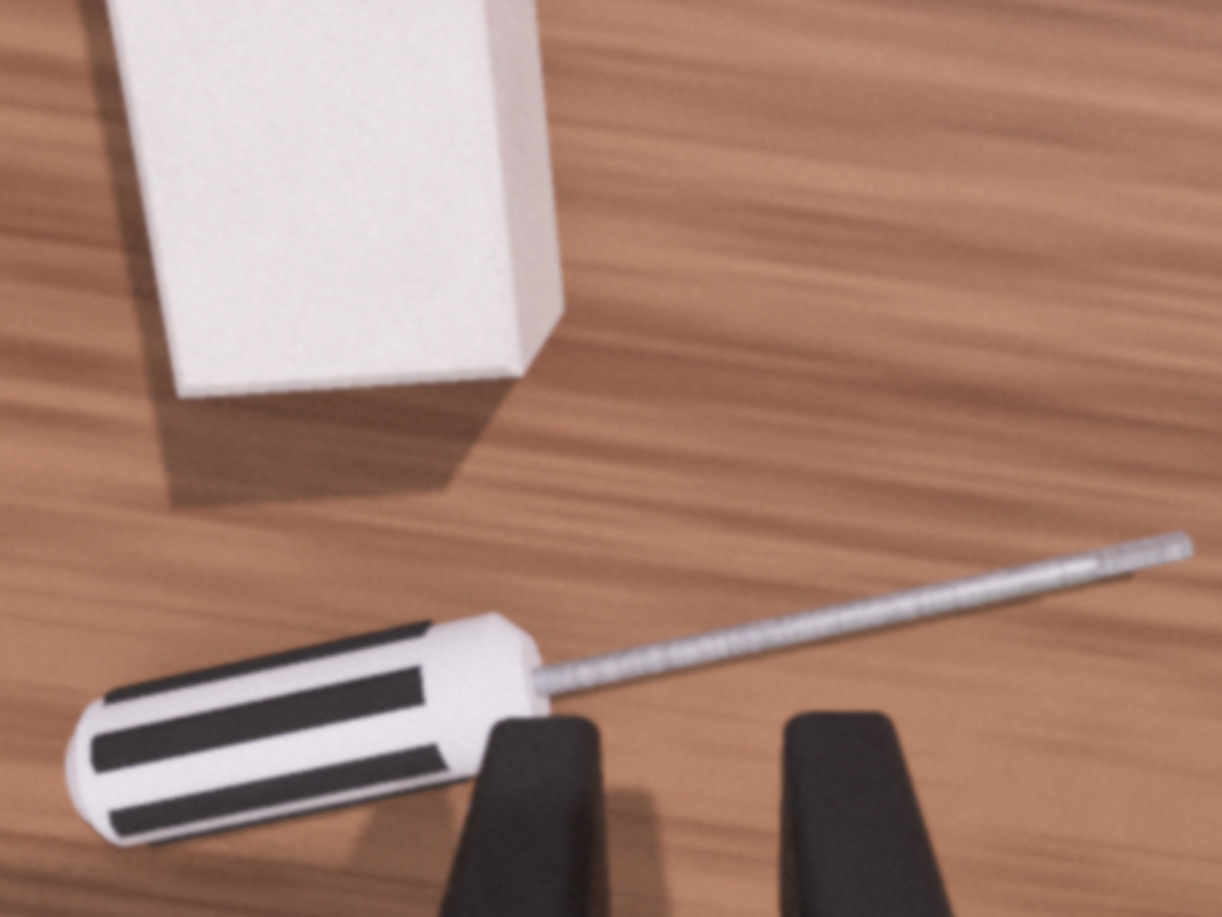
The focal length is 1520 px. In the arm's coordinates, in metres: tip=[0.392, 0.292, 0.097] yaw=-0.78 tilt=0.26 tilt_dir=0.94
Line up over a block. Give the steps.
Block: at (337, 141)
Spot straight below the gripper: (707, 592)
Offset right in the picture ≈ -0.029 m
Offset up in the picture ≈ 0.053 m
Picture right, in the arm's axes = (cos(yaw), sin(yaw)) = (cos(-0.78), sin(-0.78)) = (0.711, -0.703)
Picture up, in the arm's axes = (-sin(yaw), cos(yaw)) = (0.703, 0.711)
Move = offset right × picture right + offset up × picture up = -0.029 × (0.711, -0.703) + 0.053 × (0.703, 0.711) = (0.017, 0.058) m
New position = tip + move = (0.392, 0.292) + (0.017, 0.058) = (0.409, 0.350) m
Distance to move = √(0.017² + 0.058²) = 0.060 m
Lined up before moving (within 0.02 m)? 0.060 ≥ 0.02, so no
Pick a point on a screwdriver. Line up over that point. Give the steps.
Screwdriver: at (420, 706)
Spot straight below the gripper: (707, 592)
Offset right in the picture ≈ -0.030 m
Offset up in the picture ≈ -0.006 m
Picture right, in the arm's axes = (cos(yaw), sin(yaw)) = (cos(-0.78), sin(-0.78)) = (0.711, -0.703)
Picture up, in the arm's axes = (-sin(yaw), cos(yaw)) = (0.703, 0.711)
Move = offset right × picture right + offset up × picture up = -0.030 × (0.711, -0.703) + (-0.006) × (0.703, 0.711) = (-0.026, 0.017) m
New position = tip + move = (0.392, 0.292) + (-0.026, 0.017) = (0.366, 0.309) m
Distance to move = √((-0.026)² + 0.017²) = 0.031 m
Lined up before moving (within 0.02 m)? 0.031 ≥ 0.02, so no
